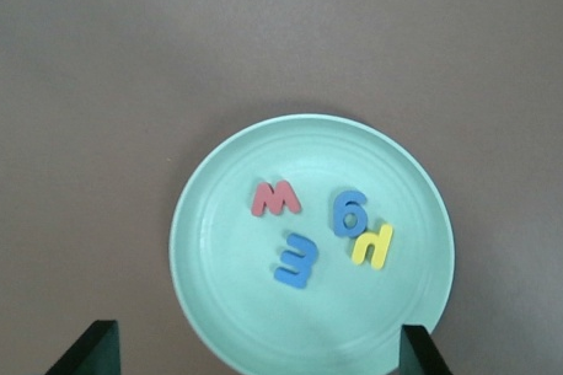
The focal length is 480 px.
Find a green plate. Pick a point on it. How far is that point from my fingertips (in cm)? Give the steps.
Where the fingertips would meet: pixel (260, 347), depth ~ 16.4 cm
Green plate: pixel (320, 337), depth ~ 35.6 cm
Forward = object depth - fingertip depth = 35.6 - 16.4 = 19.2 cm
Right of the fingertips ~ 3.3 cm
Down from the fingertips ~ 6.5 cm
Straight-line distance = sqrt(forward**2 + right**2 + down**2) = sqrt(19.2**2 + 3.3**2 + 6.5**2) = 20.5 cm
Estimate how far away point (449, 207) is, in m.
0.347
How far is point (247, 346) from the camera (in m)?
0.354
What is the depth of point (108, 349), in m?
0.143
